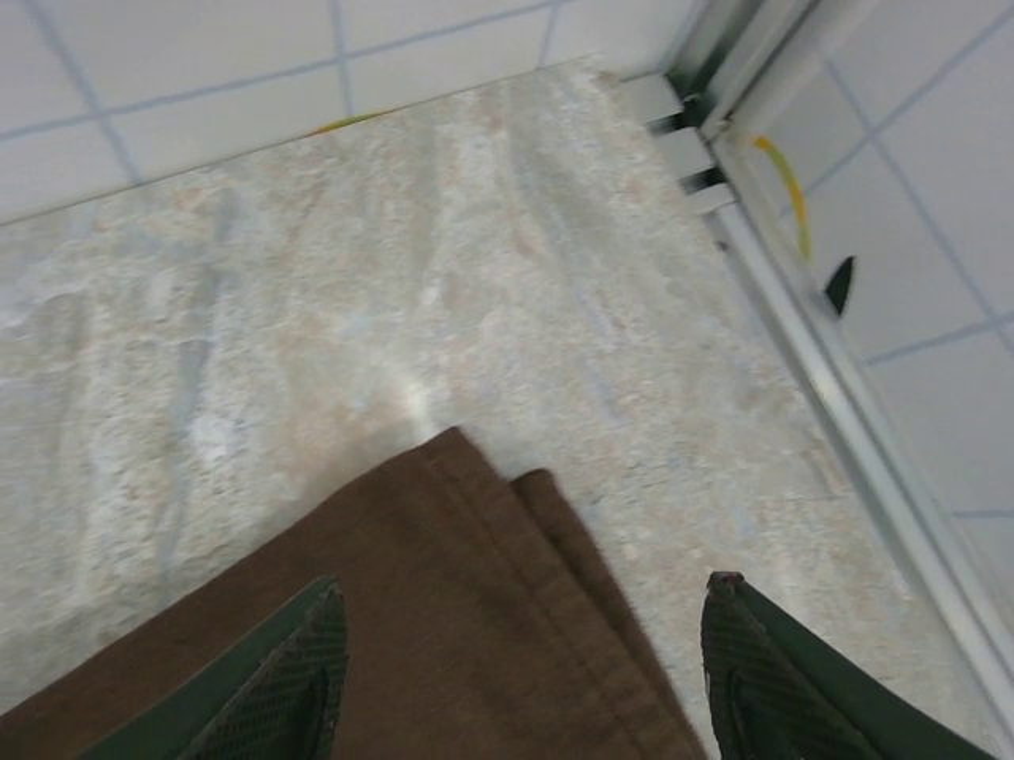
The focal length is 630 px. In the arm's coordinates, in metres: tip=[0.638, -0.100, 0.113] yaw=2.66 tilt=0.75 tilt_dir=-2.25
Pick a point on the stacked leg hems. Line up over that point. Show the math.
Stacked leg hems: at (523, 523)
Going straight down, the gripper lands at: (467, 586)
Gap right in the image ≈ 0.017 m
Gap up in the image ≈ 0.019 m
Image right, in the arm's axes = (cos(yaw), sin(yaw)) = (cos(2.66), sin(2.66)) = (-0.886, 0.463)
Image up, in the arm's axes = (-sin(yaw), cos(yaw)) = (-0.463, -0.886)
Move = gap right × image right + gap up × image up = 0.017 × (-0.886, 0.463) + 0.019 × (-0.463, -0.886) = (-0.024, -0.009) m
Target = tip + move = (0.638, -0.100) + (-0.024, -0.009) = (0.614, -0.109) m
Distance to move = √((-0.024)² + (-0.009)²) = 0.026 m
Lined up before moving (within 0.02 m)? 0.026 ≥ 0.02, so no
